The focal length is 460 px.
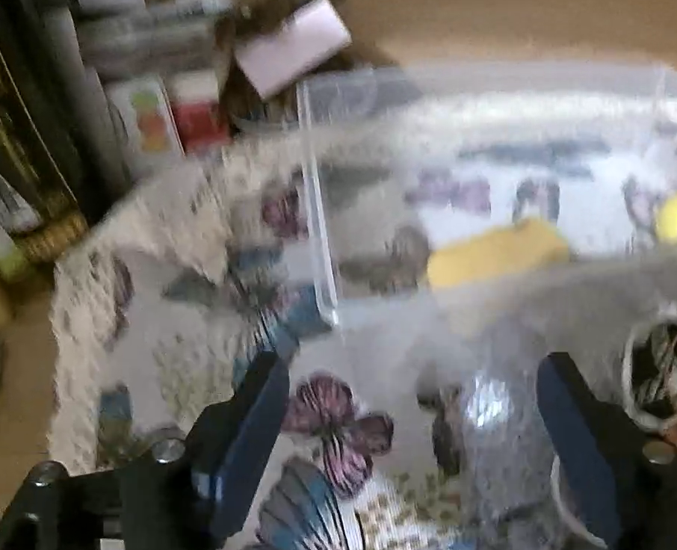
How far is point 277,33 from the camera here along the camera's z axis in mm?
262

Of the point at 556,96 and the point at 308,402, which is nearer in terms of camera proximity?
the point at 308,402

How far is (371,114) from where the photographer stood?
0.26 meters

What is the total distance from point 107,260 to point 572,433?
0.738ft

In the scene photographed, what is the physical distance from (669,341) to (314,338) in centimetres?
15.0

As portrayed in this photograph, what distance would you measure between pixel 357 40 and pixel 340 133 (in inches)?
4.87

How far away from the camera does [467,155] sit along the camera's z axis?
299mm

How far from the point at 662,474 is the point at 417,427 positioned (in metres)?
0.12

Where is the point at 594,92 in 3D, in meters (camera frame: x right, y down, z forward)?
(0.169, -0.122, 0.255)

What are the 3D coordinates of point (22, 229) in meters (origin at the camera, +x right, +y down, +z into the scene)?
(-0.162, -0.019, 0.192)

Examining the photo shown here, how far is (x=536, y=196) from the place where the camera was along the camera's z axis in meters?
0.27

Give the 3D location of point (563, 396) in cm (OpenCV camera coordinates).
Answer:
(5.0, 2.9, 9.3)

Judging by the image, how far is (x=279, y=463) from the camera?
0.17m

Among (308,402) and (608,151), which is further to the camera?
(608,151)

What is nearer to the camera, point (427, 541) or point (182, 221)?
point (427, 541)

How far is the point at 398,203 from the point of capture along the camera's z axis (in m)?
0.27

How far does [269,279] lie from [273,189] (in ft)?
0.19

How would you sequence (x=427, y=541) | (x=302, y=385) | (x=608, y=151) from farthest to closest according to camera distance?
(x=608, y=151), (x=302, y=385), (x=427, y=541)

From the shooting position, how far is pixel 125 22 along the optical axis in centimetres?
20.7

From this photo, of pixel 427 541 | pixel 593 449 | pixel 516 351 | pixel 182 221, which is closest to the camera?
pixel 593 449

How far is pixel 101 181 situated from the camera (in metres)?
0.23

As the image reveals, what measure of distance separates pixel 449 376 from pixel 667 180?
0.23m

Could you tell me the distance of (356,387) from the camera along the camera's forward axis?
190 millimetres
